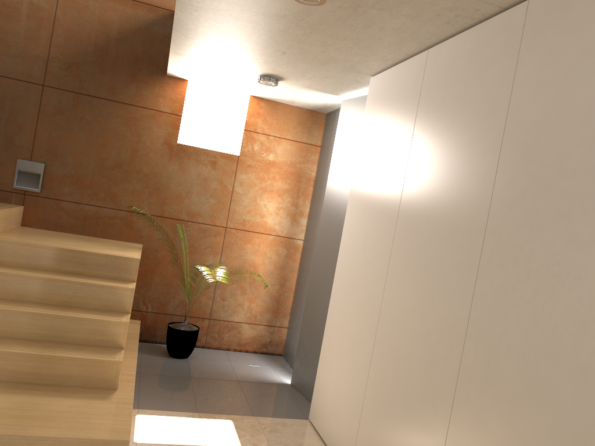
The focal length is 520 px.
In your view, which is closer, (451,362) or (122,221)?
(451,362)

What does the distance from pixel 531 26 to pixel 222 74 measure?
9.37 feet

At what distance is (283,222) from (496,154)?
3.22m

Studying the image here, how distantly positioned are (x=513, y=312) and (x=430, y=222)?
0.75m

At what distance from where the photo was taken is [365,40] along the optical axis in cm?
298

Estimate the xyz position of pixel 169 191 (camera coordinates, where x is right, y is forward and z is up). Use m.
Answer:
(-1.21, 4.88, 0.30)

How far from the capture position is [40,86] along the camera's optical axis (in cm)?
452

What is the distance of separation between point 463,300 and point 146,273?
3.44 m

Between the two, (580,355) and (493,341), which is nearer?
(580,355)

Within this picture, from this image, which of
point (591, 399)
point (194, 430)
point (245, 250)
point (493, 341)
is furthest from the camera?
point (245, 250)

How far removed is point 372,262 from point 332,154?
1.56m

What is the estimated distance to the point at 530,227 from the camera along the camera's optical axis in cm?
189

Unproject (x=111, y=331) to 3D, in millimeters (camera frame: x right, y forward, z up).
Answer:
(-1224, 3388, -712)

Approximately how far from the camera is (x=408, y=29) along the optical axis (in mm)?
2700

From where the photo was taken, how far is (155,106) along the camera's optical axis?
4.79m

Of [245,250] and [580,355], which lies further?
[245,250]

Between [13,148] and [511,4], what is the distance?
4.11 metres

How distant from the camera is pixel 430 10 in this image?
2.42m

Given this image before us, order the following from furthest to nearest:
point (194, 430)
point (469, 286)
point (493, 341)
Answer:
point (194, 430) → point (469, 286) → point (493, 341)

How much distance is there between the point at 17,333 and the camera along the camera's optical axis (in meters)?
3.24

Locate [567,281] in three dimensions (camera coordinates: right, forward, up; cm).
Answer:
(88, 168, -19)

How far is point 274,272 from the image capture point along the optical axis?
5.21m

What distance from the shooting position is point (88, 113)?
464 centimetres
